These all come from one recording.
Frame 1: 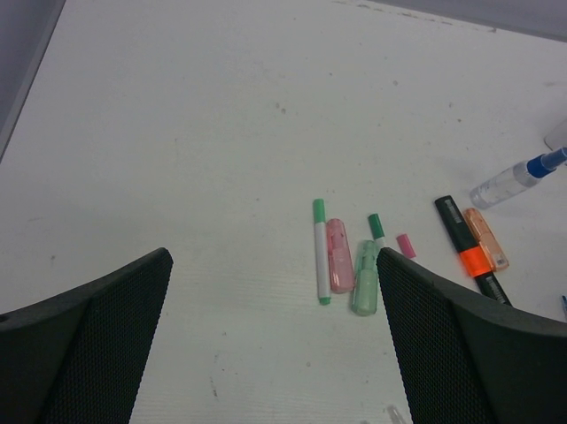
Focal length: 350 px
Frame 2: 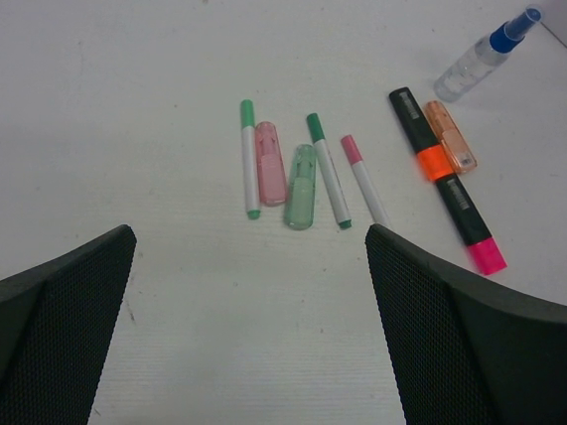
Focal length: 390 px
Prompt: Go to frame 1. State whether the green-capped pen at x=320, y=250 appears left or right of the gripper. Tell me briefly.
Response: Easy: right.

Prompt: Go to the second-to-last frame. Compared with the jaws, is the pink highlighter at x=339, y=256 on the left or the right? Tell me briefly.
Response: Right.

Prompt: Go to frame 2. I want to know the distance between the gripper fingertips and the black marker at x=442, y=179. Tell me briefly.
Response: Looks like 0.314 metres.

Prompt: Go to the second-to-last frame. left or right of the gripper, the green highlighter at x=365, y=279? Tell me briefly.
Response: Right for the green highlighter at x=365, y=279.

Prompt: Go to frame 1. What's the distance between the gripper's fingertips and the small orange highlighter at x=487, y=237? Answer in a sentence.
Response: I'd put it at 0.382 metres.

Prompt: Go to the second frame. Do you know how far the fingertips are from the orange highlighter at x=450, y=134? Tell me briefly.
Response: 0.338 metres in a straight line.

